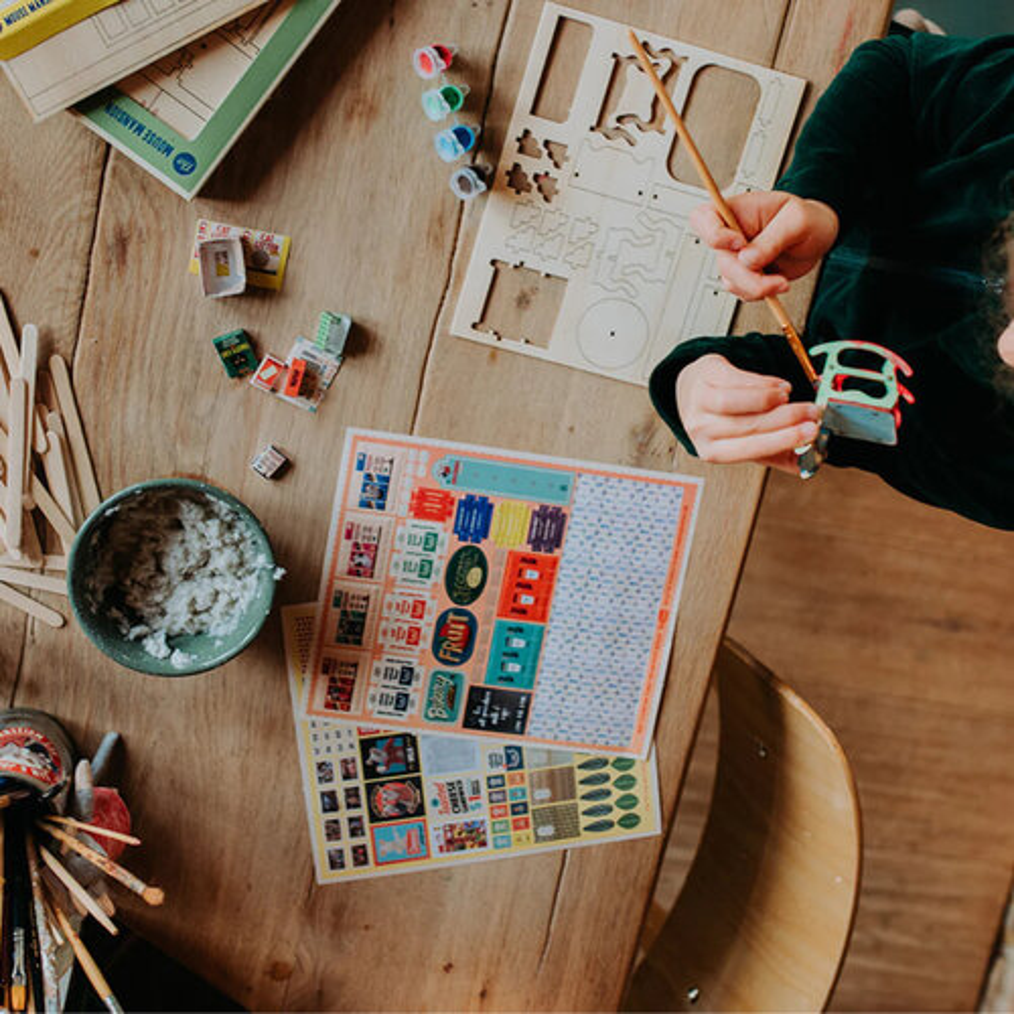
How far should the jaws open to grab the ceramic bowl in centimeters?
11.8
How far should the jaws open to grab the wooden popsicle stick near (76,435) in centimeters?
1.0
Distance of the set of paint pots near (449,110) relative to the ceramic bowl near (185,643) in centimeters?
34.8
What is the real-world size of the set of paint pots at its longest in centimeters?
9.1
please estimate depth for the wooden popsicle stick near (76,435)
(Unit: centimeters)
85.8
